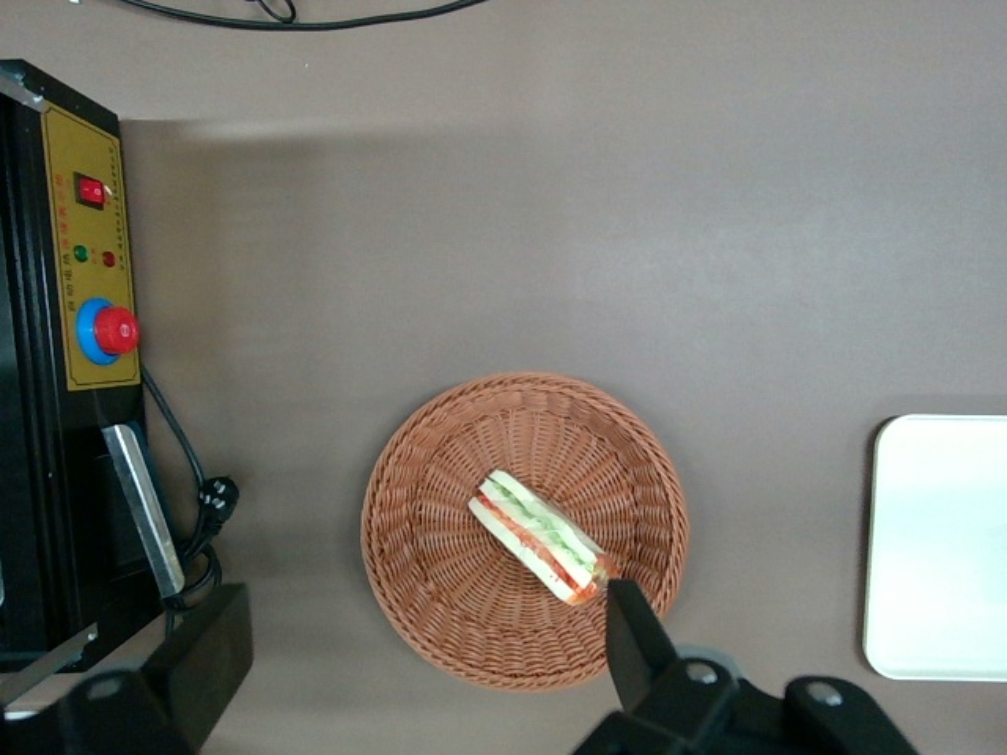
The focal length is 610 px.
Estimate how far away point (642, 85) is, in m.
0.57
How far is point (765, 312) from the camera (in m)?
0.59
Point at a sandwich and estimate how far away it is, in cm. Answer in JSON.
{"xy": [538, 540], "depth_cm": 50.5}
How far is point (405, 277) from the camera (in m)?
0.59
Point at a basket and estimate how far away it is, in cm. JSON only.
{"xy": [417, 474], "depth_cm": 58.1}
